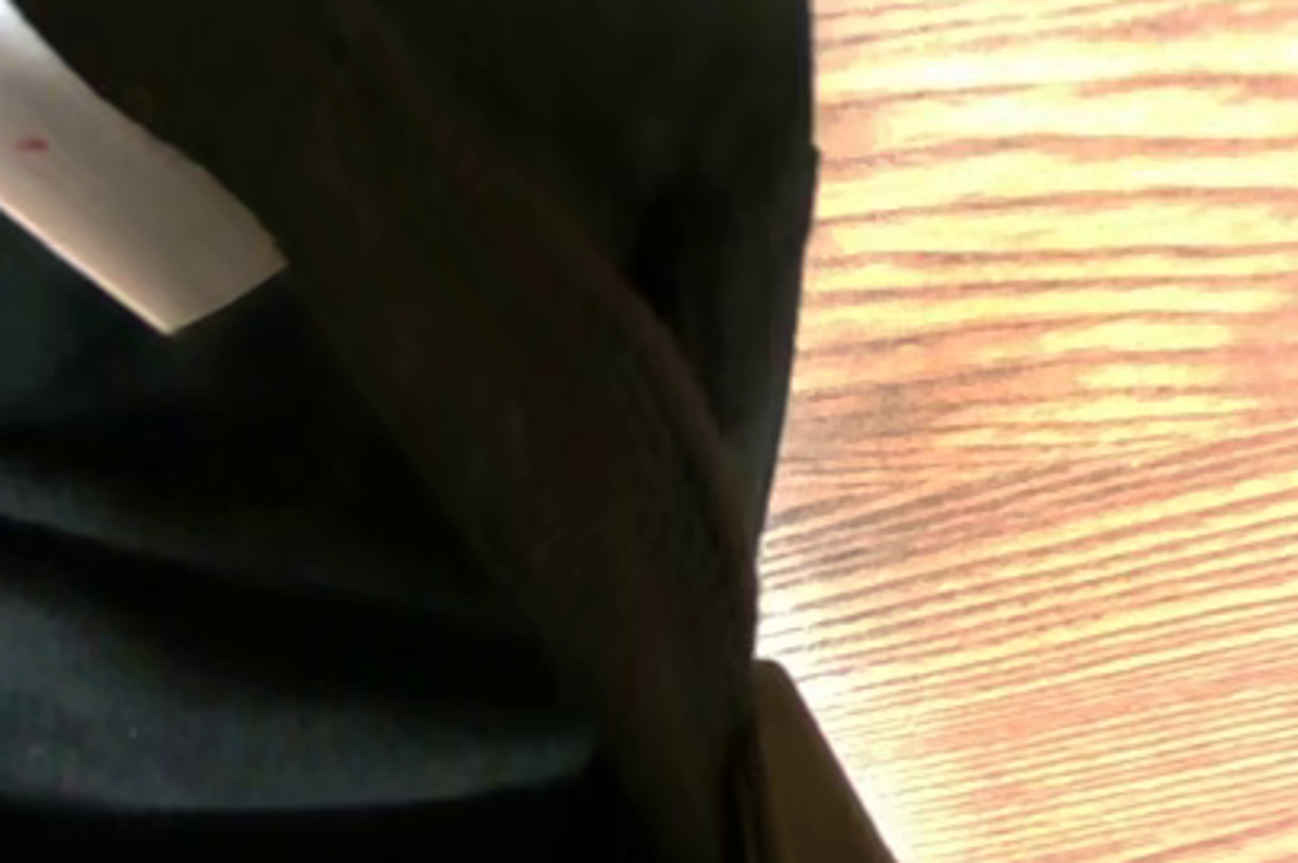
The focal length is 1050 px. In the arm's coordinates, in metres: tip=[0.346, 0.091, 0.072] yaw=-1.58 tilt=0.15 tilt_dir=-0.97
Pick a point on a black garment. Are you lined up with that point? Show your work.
Black garment: at (120, 674)
Going straight down, the gripper lands at: (654, 414)
Gap right in the picture ≈ -0.088 m
Gap up in the picture ≈ -0.044 m
Picture right, in the arm's axes = (cos(yaw), sin(yaw)) = (cos(-1.58), sin(-1.58)) = (-0.009, -1.000)
Picture up, in the arm's axes = (-sin(yaw), cos(yaw)) = (1.000, -0.009)
Move = gap right * picture right + gap up * picture up = -0.088 * (-0.009, -1.000) + (-0.044) * (1.000, -0.009) = (-0.043, 0.088) m
Goal = tip + move = (0.346, 0.091) + (-0.043, 0.088) = (0.303, 0.179) m
Distance to move = sqrt((-0.043)^2 + 0.088^2) = 0.098 m
Lined up (within 0.02 m)? 0.098 >= 0.02, so no
